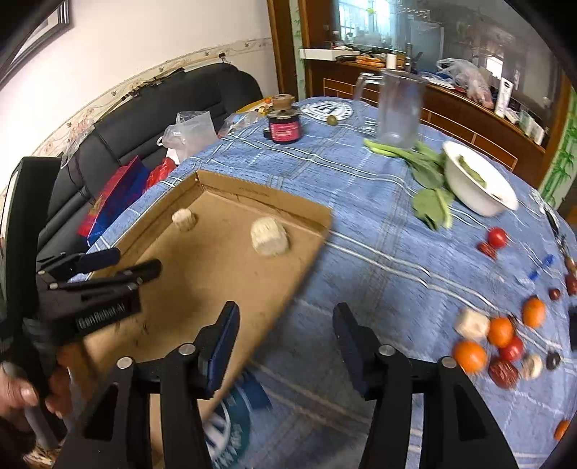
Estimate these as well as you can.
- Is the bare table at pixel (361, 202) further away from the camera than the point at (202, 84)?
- nope
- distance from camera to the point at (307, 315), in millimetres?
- It's about 188 millimetres away.
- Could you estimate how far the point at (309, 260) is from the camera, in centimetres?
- Looks like 18.4 centimetres.
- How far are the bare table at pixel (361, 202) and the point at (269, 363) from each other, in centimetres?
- Somewhere around 19.3 centimetres.
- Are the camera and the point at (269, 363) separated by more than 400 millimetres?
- nope
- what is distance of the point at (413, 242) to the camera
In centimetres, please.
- About 22.1 centimetres.
